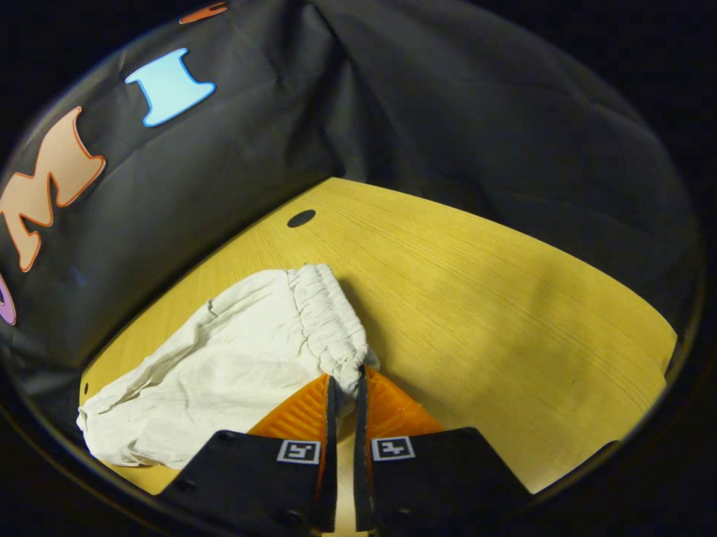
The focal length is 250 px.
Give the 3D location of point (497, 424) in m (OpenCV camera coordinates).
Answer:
(0.096, 0.116, 0.107)

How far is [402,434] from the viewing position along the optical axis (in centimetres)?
7.0

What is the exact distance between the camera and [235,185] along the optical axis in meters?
0.527

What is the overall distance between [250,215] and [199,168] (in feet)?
0.674

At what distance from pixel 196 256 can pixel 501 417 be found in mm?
660

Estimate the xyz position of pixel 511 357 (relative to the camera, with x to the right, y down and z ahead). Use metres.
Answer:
(0.115, 0.074, 0.141)

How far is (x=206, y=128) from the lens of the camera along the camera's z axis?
1.325 ft

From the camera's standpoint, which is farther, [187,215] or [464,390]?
[187,215]

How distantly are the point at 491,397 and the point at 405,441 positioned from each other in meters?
0.107

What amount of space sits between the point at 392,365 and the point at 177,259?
57.0 centimetres

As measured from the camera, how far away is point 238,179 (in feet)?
1.726

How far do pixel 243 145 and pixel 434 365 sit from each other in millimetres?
657

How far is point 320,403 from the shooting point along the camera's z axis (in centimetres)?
9.8

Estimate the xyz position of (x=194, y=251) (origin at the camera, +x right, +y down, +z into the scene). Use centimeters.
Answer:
(-40.8, -5.1, 49.8)

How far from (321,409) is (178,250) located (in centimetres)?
58.3

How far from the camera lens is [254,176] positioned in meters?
0.551

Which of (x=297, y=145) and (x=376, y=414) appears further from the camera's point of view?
(x=297, y=145)

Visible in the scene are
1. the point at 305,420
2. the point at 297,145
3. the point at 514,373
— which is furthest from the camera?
the point at 297,145

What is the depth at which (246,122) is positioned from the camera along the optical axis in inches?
18.29

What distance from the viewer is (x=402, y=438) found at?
6.2 centimetres

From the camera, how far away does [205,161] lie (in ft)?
1.460

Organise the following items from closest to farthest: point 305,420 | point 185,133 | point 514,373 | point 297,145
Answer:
point 305,420
point 514,373
point 185,133
point 297,145
